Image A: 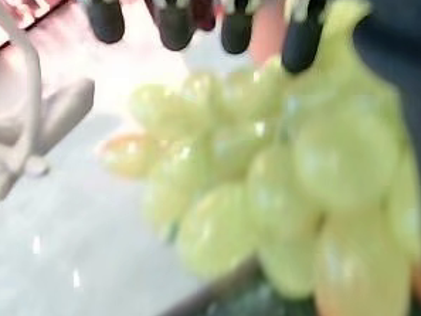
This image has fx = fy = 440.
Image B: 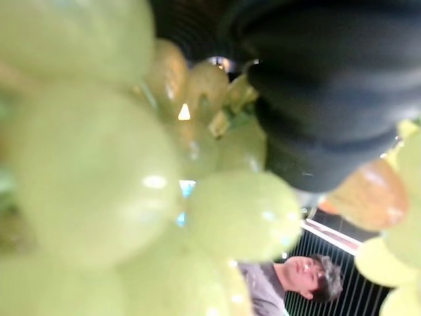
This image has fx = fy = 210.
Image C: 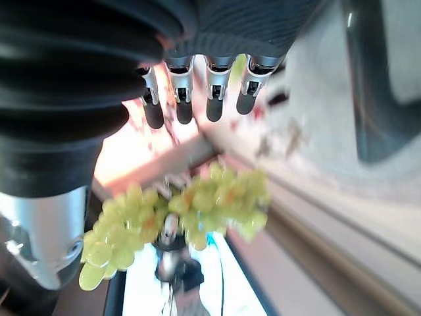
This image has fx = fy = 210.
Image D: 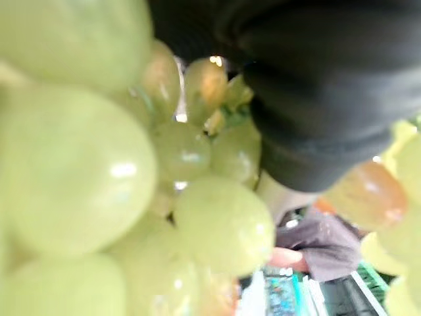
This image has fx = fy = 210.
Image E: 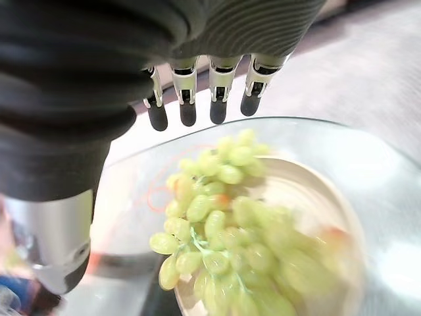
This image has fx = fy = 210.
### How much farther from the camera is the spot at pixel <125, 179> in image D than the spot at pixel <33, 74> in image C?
0.03 meters.

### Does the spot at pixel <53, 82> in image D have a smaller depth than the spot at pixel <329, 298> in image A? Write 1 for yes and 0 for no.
1

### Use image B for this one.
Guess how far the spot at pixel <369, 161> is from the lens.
0.06 meters.

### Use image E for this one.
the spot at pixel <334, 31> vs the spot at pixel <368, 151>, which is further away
The spot at pixel <334, 31>.

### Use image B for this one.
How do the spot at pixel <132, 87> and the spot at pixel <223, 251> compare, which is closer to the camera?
The spot at pixel <132, 87>.

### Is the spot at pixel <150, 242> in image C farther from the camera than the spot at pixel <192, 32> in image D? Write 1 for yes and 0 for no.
1

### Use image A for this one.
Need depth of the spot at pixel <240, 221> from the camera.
0.15 meters.

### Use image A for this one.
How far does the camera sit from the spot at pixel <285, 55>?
0.14 meters.

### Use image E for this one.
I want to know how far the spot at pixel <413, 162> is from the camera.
0.21 meters.

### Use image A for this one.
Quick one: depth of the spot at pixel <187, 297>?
0.18 meters.

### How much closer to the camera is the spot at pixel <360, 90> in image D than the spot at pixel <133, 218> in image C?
0.19 meters.

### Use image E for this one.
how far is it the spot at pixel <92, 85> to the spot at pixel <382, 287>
0.24 meters.

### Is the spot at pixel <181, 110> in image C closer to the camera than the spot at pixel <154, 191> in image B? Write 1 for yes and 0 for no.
0

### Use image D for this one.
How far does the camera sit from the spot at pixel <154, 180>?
0.08 meters.

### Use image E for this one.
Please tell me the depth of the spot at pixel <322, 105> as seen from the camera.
0.77 meters.

